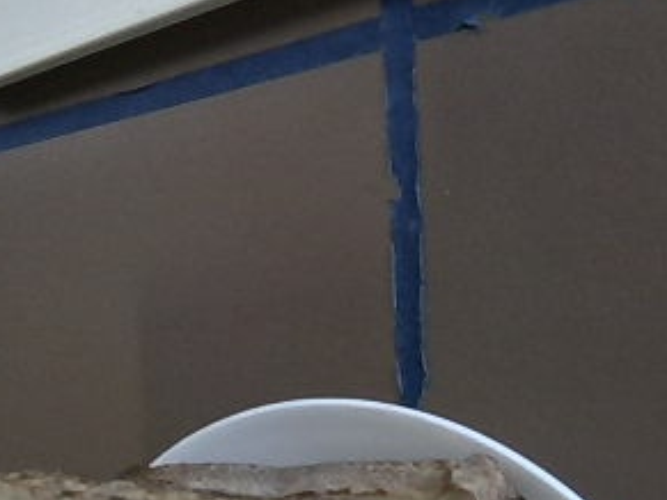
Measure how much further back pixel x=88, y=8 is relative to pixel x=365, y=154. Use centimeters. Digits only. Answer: 6.7
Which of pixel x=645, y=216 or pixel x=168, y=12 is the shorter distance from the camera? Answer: pixel x=645, y=216
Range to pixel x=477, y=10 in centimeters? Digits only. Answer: 29.2
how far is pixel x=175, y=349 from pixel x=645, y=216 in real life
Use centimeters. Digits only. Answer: 14.8
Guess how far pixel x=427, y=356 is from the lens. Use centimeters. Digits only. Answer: 28.5
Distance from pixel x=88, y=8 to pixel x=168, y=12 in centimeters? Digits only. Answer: 5.0
